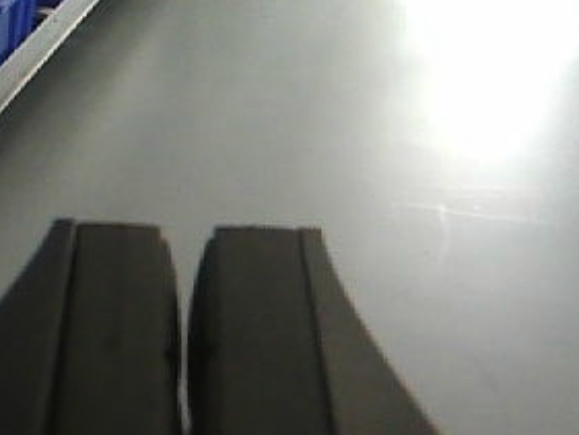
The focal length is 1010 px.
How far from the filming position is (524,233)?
5.933ft

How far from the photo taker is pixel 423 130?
6.874 feet

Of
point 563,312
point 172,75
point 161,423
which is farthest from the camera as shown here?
point 172,75

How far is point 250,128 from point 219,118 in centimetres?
7.4

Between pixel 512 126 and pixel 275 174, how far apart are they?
0.53 metres

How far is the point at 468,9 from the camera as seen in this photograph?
8.721 feet

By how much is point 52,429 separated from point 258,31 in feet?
8.04

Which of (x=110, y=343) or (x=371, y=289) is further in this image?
(x=371, y=289)

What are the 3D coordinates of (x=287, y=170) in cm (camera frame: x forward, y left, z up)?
(193.5, 0.3, 8.8)

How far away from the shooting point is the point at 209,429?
3.48 inches

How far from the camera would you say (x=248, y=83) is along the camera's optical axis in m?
2.23

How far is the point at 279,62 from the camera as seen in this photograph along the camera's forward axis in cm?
233.6

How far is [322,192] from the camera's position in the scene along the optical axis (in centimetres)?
187.1

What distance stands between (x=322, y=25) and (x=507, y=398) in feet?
4.23

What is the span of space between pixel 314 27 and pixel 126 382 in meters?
2.47

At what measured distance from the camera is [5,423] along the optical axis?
81 mm

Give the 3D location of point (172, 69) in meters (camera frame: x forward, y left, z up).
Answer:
(2.277, 0.261, 0.331)

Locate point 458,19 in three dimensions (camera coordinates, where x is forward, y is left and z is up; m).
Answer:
(2.600, -0.423, 0.497)

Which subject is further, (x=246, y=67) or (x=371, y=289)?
(x=246, y=67)

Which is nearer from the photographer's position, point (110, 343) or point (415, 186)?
point (110, 343)

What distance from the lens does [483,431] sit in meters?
1.42

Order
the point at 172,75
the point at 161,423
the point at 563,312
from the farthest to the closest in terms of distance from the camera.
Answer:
1. the point at 172,75
2. the point at 563,312
3. the point at 161,423
